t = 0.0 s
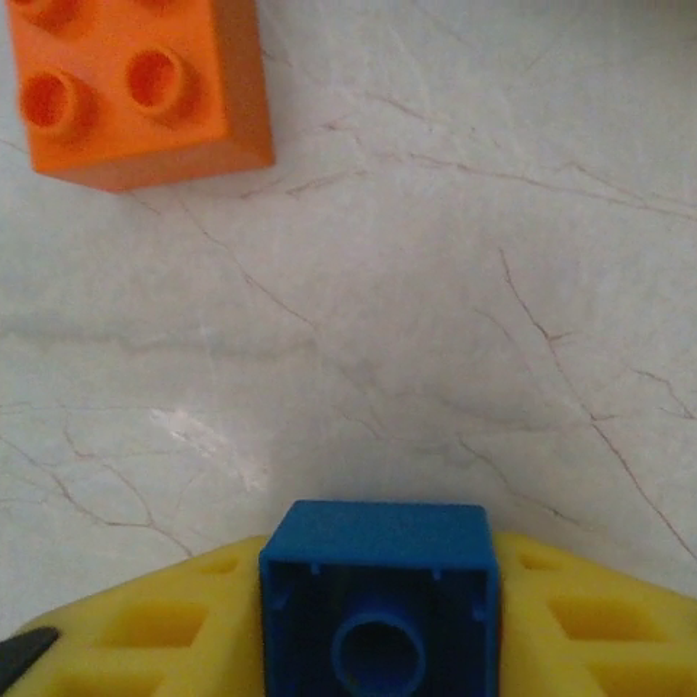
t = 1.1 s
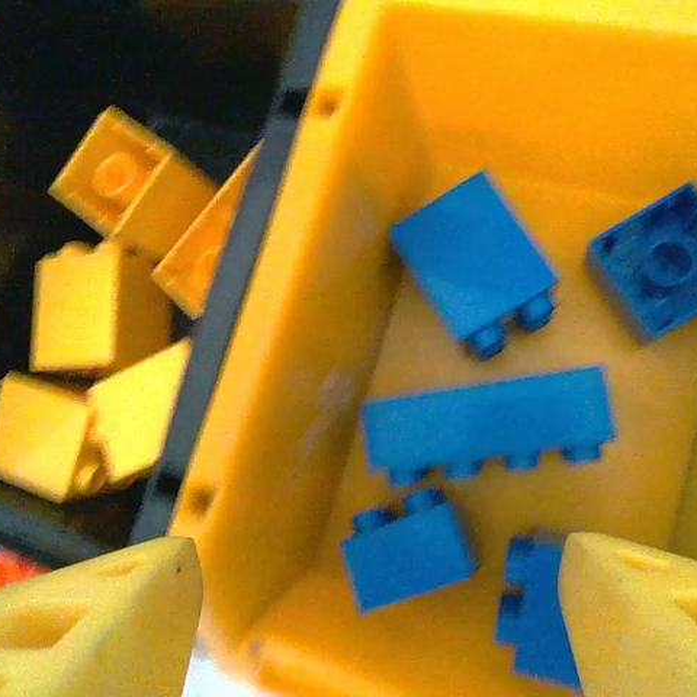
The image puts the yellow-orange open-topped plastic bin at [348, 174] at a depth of 133 mm.
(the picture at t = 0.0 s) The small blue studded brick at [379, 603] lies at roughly 79 mm from the camera.
